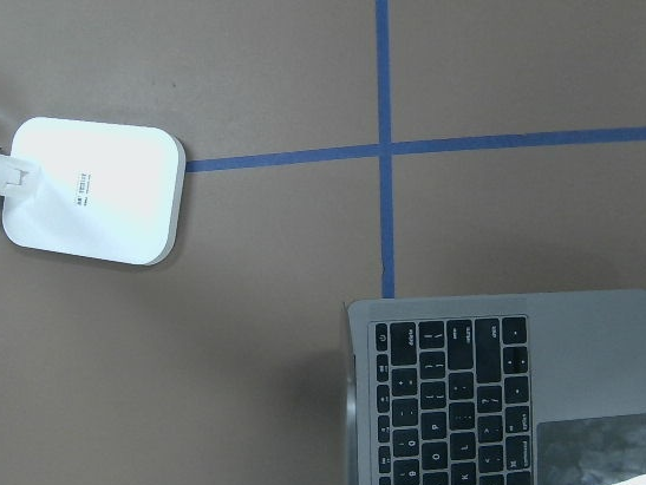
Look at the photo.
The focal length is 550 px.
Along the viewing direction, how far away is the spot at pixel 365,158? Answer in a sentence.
Looking through the camera, the spot at pixel 365,158 is about 444 mm away.
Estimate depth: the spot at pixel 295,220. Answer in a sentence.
Seen from the camera, the spot at pixel 295,220 lies at a depth of 454 mm.
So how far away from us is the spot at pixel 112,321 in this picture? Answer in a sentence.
Seen from the camera, the spot at pixel 112,321 lies at a depth of 487 mm.
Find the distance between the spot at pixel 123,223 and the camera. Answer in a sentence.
The spot at pixel 123,223 appears at a camera distance of 471 mm.
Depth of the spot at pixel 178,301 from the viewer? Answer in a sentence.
The z-distance from the camera to the spot at pixel 178,301 is 473 mm.
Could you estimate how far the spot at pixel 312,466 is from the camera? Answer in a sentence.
From where the picture was taken, the spot at pixel 312,466 is about 435 mm away.
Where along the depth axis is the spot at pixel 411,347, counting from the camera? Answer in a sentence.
The spot at pixel 411,347 sits 363 mm from the camera.
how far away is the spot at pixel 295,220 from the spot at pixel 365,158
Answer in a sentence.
The segment joining the spot at pixel 365,158 and the spot at pixel 295,220 has a length of 75 mm.
